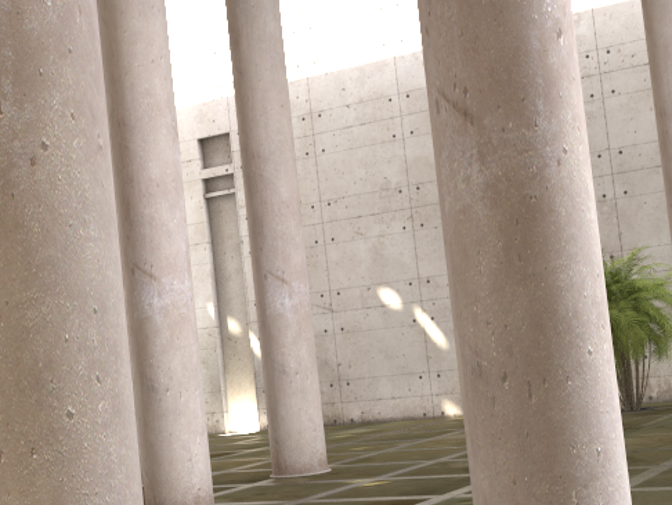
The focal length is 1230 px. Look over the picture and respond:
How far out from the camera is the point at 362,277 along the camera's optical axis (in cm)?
2830

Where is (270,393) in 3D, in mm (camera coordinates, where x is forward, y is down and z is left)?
(17407, 2008, 935)

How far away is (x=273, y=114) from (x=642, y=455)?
695 centimetres

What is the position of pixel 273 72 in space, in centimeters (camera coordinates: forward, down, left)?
(1771, -259, 91)

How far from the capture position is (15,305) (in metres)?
4.48

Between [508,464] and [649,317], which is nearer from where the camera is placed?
[508,464]

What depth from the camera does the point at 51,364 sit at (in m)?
4.49

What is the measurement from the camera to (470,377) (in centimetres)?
619

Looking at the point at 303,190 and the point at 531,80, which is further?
the point at 303,190

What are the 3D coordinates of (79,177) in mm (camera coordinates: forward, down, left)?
(4667, -284, 978)

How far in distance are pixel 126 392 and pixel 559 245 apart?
237cm

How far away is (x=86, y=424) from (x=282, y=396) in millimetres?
12826

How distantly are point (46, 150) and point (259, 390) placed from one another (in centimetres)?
2536

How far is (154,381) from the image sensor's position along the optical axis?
14.1 m

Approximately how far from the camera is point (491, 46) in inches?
241

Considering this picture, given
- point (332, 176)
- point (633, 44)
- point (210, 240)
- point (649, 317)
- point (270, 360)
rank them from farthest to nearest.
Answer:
point (210, 240)
point (332, 176)
point (633, 44)
point (649, 317)
point (270, 360)

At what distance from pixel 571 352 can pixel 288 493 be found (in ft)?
31.5

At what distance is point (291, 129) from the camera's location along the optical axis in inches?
703

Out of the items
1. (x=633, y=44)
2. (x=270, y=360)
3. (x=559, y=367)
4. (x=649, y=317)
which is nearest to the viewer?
(x=559, y=367)

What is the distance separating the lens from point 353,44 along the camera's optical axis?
2856cm

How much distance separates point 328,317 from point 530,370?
22.8 m

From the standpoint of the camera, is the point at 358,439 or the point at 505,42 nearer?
the point at 505,42

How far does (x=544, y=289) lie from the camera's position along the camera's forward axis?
6006 millimetres
